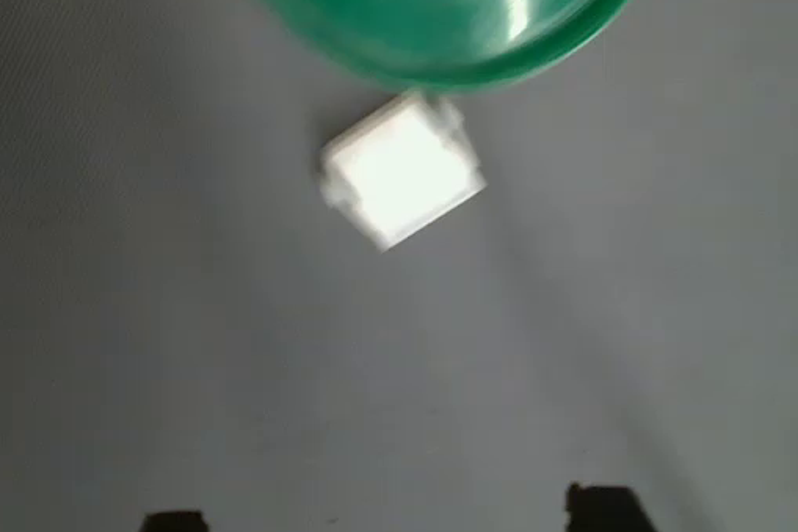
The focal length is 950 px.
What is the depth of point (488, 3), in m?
0.19
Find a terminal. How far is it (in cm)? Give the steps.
Pixel: (403, 170)
Opposite edges: (339, 210), (463, 127)
Size in the image = sqrt((463 - 339)**2 + (210 - 127)**2) = 149 px
True size ~ 3.3 cm
Distance from the camera = focal length * true size / size in the image = 950 * 3.3 / 149 = 21.0 cm
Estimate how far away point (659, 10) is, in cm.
20.2
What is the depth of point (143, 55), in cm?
19.4
